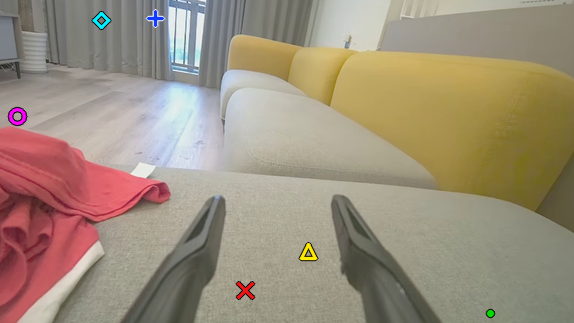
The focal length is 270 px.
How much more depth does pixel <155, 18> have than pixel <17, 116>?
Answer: 173.9cm.
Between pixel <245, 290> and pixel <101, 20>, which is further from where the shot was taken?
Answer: Pixel <101, 20>.
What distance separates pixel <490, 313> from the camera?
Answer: 23.9cm.
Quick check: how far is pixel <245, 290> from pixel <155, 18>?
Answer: 371.9cm.
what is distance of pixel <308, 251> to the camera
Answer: 26.7cm.
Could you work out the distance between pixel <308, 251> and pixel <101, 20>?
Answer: 386.8cm.
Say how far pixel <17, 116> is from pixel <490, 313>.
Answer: 207.3cm.
